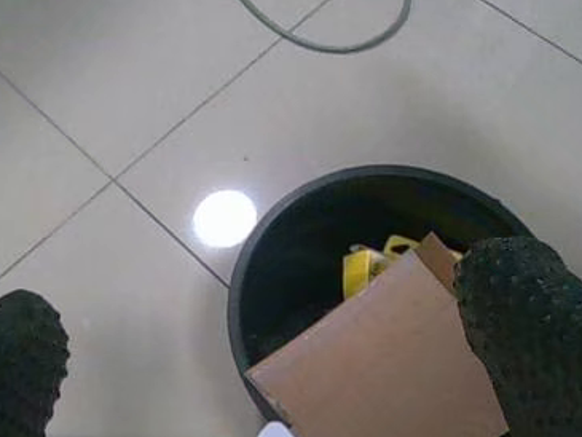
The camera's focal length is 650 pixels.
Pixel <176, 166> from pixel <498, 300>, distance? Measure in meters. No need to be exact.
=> 0.78 m
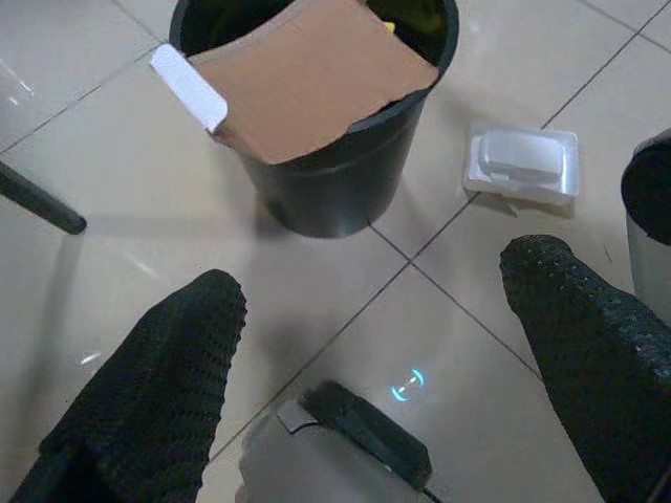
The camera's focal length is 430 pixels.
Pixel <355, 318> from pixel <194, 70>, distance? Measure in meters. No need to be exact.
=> 0.36 m
